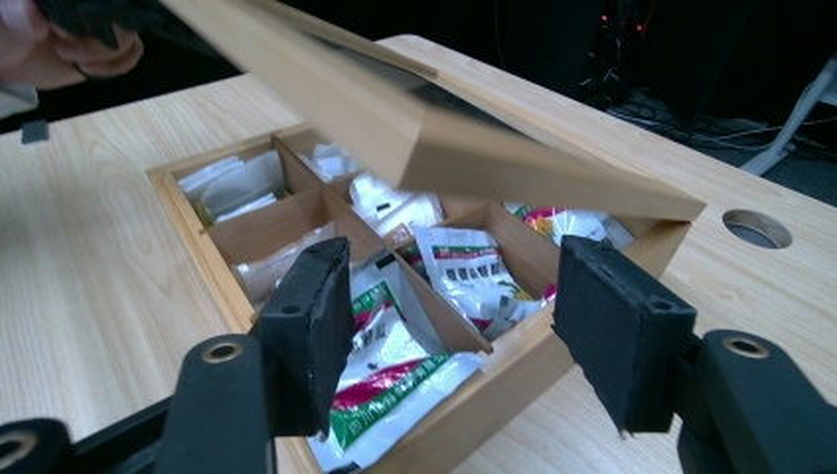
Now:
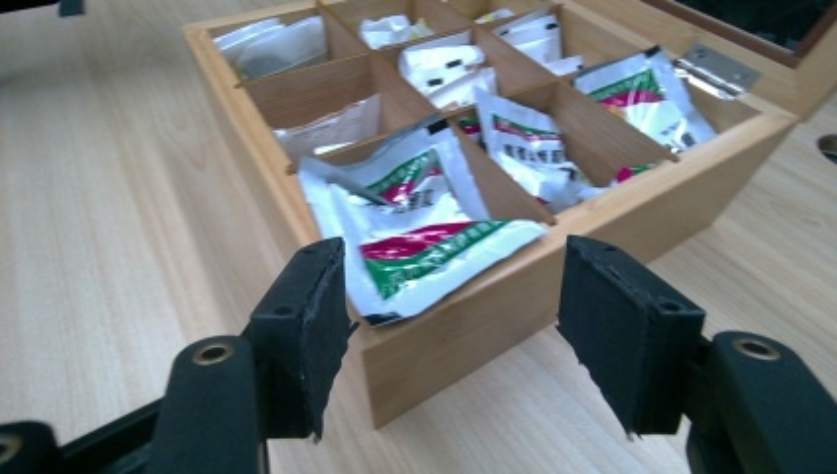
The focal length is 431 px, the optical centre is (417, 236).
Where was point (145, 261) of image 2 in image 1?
[112, 400]
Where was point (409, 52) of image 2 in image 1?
[358, 181]
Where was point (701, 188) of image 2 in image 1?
hidden
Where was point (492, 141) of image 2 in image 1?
[434, 269]
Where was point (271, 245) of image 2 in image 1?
hidden
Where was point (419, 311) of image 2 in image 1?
[375, 458]
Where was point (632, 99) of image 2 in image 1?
[554, 211]
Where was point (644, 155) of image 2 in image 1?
hidden
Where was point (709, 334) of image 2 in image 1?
hidden
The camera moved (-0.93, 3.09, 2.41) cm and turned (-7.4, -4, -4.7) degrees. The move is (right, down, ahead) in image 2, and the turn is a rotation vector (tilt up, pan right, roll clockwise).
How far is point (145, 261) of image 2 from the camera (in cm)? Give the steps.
Match in image 1: (112, 400)
Lens distortion: small
Without the rotation = (112, 400) rotated by (7.4, 4, 4.7) degrees = (155, 311)
Parallax in y = 311 − 261 = 50 px
Pixels from centre = 311 − 236 = 75 px
Depth = (focal length × move down − pixels from centre × move ahead) ÷ parallax = (431 × 3.09 − 75 × 2.41) ÷ 50 = (1331.79 − 180.75) ÷ 50 = 1151.04 ÷ 50 = 23.0 cm
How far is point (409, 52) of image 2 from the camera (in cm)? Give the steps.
Match in image 1: (358, 181)
Lens distortion: small
Without the rotation = (358, 181) rotated by (7.4, 4, 4.7) degrees = (394, 120)
Parallax in y = 120 − 52 = 68 px
Pixels from centre = 120 − 236 = -116 px
Depth = (focal length × move down − pixels from centre × move ahead) ÷ parallax = (431 × 3.09 − (-116) × 2.41) ÷ 68 = (1331.79 − (-279.56)) ÷ 68 = 1611.35 ÷ 68 = 23.7 cm
